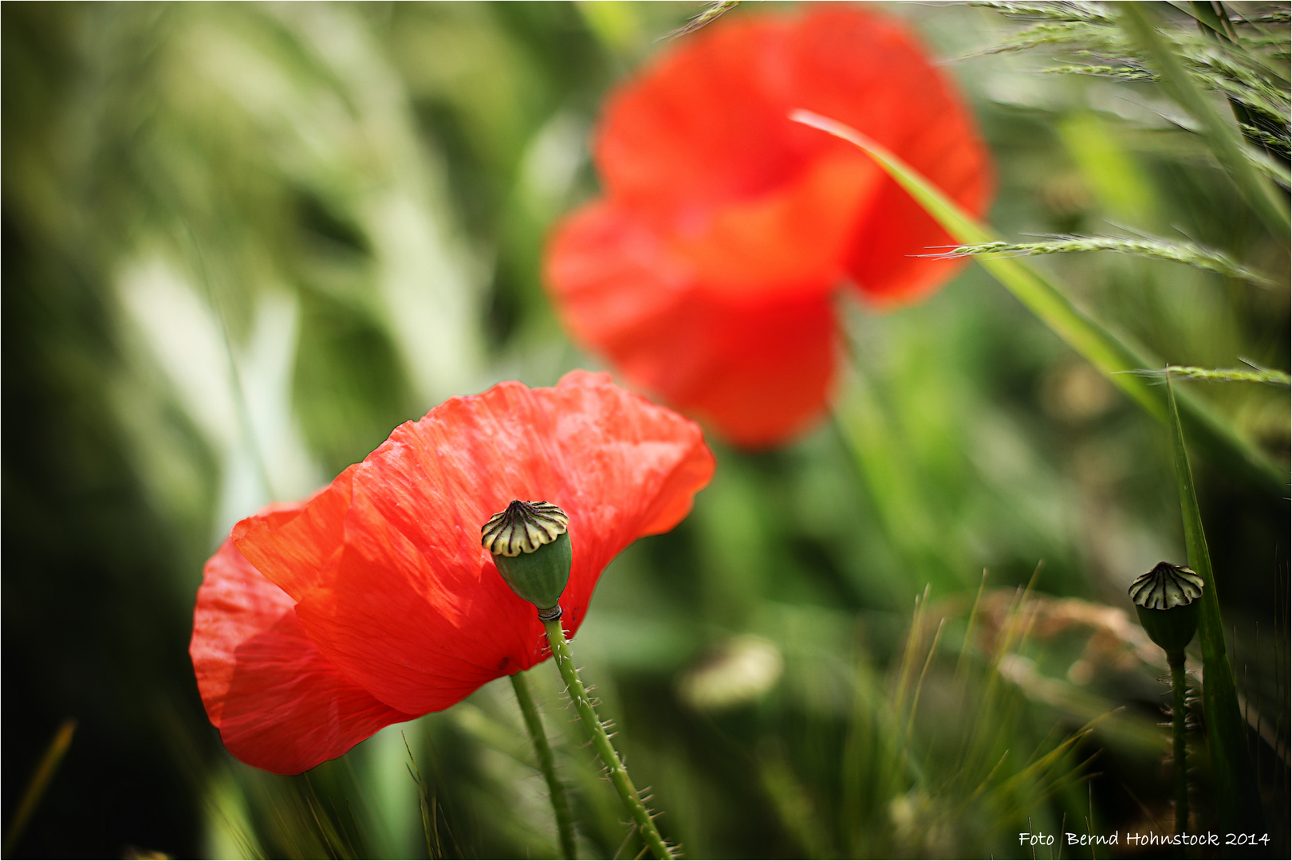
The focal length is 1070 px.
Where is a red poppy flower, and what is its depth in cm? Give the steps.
Location: (423, 564)
Opposite edges: (206, 704), (667, 410)
Apparent size = sqrt((667 - 206)^2 + (704 - 410)^2) = 547 px
Real size: about 7.4 cm
Depth = focal length * real size / apparent size = 1070 * 7.4 / 547 = 14.5 cm
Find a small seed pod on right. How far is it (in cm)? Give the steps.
Location: (1168, 604)
Opposite edges: (1163, 562), (1175, 654)
Apparent size = sqrt((1175 - 1163)^2 + (654 - 562)^2) = 93 px
Real size: about 1.2 cm
Depth = focal length * real size / apparent size = 1070 * 1.2 / 93 = 13.8 cm
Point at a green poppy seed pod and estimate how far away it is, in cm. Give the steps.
Location: (531, 552)
Opposite edges: (513, 501), (554, 617)
Apparent size = sqrt((554 - 513)^2 + (617 - 501)^2) = 123 px
Real size: about 1.5 cm
Depth = focal length * real size / apparent size = 1070 * 1.5 / 123 = 13.0 cm
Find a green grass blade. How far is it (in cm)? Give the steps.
Location: (1065, 312)
Opposite edges: (793, 112), (1282, 491)
Apparent size = sqrt((1282 - 793)^2 + (491 - 112)^2) = 619 px
Real size: about 9.9 cm
Depth = focal length * real size / apparent size = 1070 * 9.9 / 619 = 17.1 cm
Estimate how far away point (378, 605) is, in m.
0.137
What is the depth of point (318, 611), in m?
0.135
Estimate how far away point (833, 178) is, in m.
0.240
